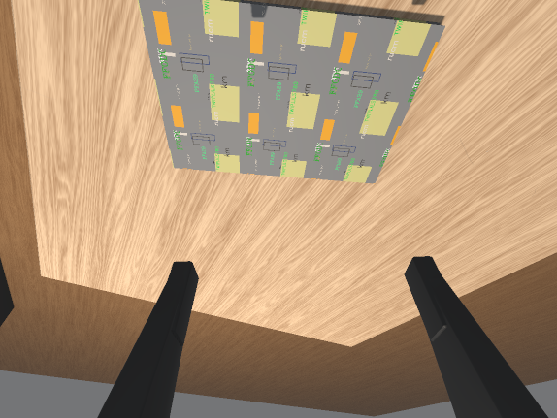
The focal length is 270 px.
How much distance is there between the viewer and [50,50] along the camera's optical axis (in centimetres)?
20.9

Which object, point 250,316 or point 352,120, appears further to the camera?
point 250,316

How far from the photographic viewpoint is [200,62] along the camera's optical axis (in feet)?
0.674

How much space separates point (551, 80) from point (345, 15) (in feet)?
0.601

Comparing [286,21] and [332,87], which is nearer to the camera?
[286,21]

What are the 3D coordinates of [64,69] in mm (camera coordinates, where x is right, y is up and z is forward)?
(-172, 112, 218)

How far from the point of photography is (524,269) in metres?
1.564

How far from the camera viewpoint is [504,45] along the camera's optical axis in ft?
0.674

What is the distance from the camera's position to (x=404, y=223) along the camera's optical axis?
1.141 feet

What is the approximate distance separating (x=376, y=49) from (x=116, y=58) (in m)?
0.199

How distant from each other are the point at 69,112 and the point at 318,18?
227mm

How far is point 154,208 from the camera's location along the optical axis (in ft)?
1.083

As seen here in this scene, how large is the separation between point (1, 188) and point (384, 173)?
1550 millimetres

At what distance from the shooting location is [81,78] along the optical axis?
22.3 centimetres

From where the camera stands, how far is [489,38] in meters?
0.202

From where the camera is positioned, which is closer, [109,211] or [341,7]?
[341,7]

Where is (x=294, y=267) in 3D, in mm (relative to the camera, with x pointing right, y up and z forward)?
(25, -90, 420)
